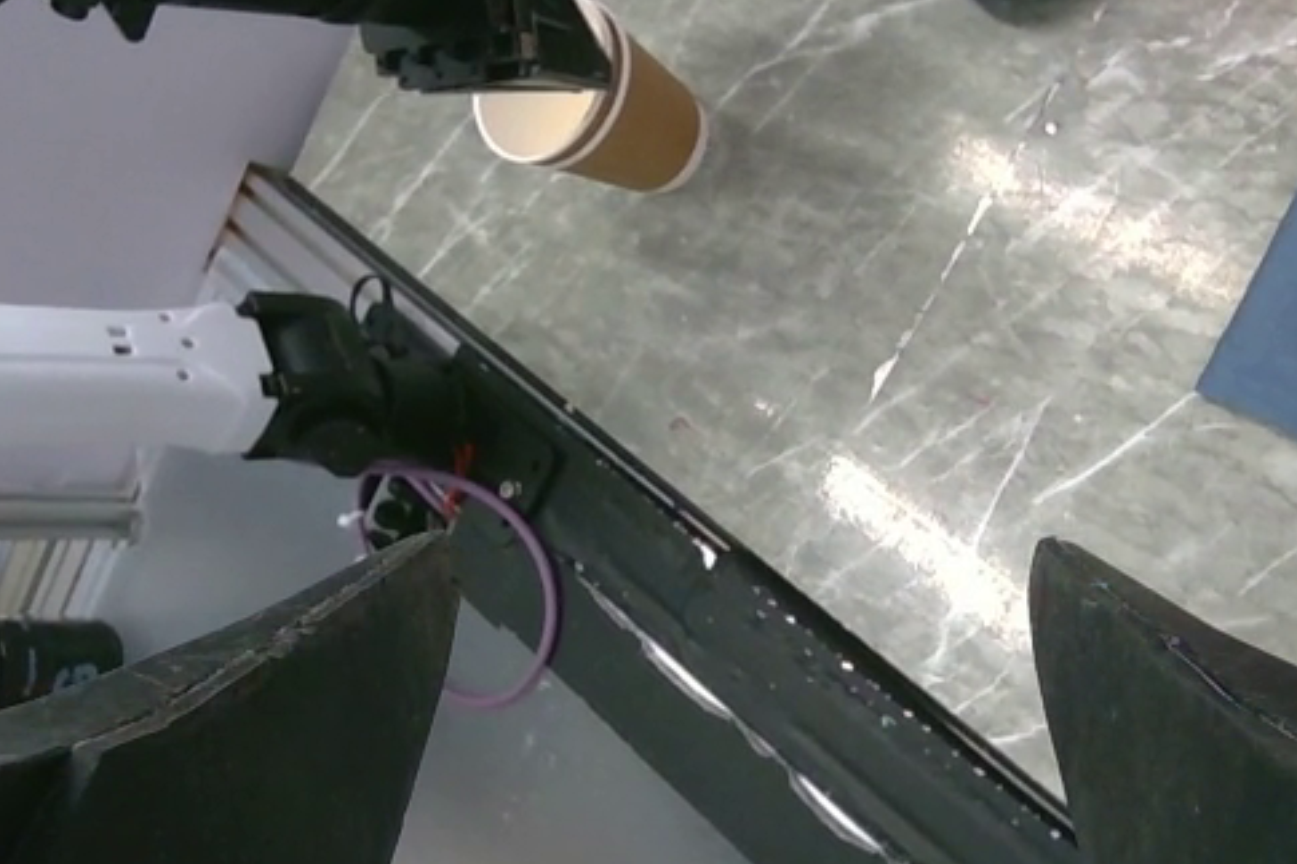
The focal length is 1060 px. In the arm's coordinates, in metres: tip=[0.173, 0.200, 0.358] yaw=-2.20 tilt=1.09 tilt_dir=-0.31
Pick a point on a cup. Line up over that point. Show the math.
Cup: at (632, 132)
Where the gripper would land: (1191, 565)
Error right in the picture ≈ -0.241 m
Error up in the picture ≈ 0.215 m
Picture right, in the arm's axes = (cos(yaw), sin(yaw)) = (cos(-2.20), sin(-2.20)) = (-0.589, -0.808)
Picture up, in the arm's axes = (-sin(yaw), cos(yaw)) = (0.808, -0.589)
Move = error right * picture right + error up * picture up = -0.241 * (-0.589, -0.808) + 0.215 * (0.808, -0.589) = (0.316, 0.068) m
Target = tip + move = (0.173, 0.200) + (0.316, 0.068) = (0.489, 0.268) m
Length of the move = sqrt(0.316^2 + 0.068^2) = 0.323 m
Lined up already (within 0.02 m)? 0.323 >= 0.02, so no
